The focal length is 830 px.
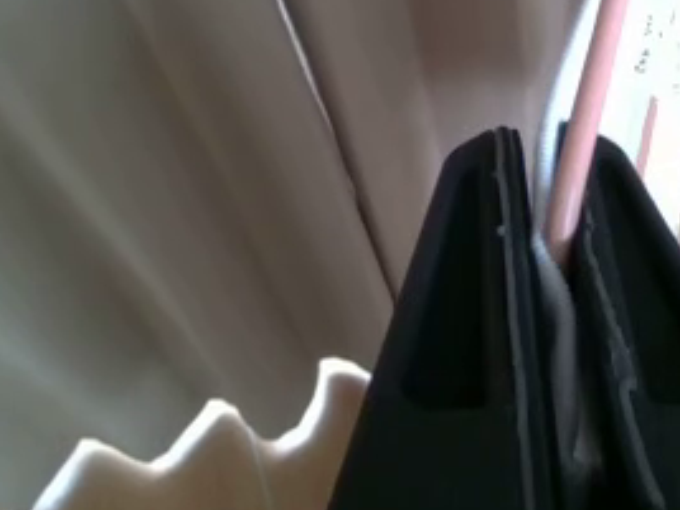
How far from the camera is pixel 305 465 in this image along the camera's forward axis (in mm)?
1234

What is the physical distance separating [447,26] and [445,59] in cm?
4.4

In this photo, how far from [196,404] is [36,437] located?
0.634 feet

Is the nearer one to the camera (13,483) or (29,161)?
(29,161)

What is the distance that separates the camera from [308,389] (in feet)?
4.11

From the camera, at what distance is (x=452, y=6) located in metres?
0.68

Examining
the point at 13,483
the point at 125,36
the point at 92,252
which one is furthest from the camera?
the point at 13,483

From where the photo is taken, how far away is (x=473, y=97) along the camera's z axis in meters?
0.80

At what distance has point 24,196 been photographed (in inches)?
28.61

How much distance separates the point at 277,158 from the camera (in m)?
0.79

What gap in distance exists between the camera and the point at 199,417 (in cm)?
129.7

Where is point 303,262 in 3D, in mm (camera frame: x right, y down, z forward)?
(-38, 7, 968)

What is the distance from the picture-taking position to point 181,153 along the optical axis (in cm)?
74.8

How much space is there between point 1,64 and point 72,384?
522mm

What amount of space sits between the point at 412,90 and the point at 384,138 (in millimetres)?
67

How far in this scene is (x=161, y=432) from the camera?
3.967 feet

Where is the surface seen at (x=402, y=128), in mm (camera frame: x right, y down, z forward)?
(63, -125, 803)

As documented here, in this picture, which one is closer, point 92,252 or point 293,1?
point 293,1

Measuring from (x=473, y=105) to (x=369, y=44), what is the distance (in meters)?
0.16

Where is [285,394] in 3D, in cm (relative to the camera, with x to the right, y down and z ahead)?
(-7.1, 19.7, 122.2)

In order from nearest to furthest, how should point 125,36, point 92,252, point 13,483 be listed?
point 125,36 → point 92,252 → point 13,483

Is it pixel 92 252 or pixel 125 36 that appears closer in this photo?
pixel 125 36

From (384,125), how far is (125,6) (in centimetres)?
27.9
